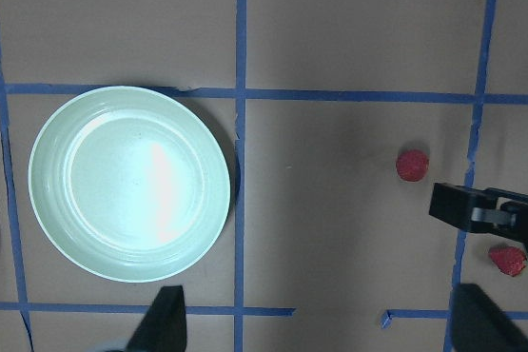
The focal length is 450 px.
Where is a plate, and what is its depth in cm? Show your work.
Position in the image: (128, 175)
Endpoints: (29, 184), (229, 184)
Apparent size = 229 - 29 = 200 px
True size: about 19.4 cm
Depth = focal length * true size / apparent size = 450 * 19.4 / 200 = 43.6 cm
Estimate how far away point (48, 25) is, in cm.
42.1
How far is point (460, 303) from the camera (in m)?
0.14
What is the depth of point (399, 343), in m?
0.50
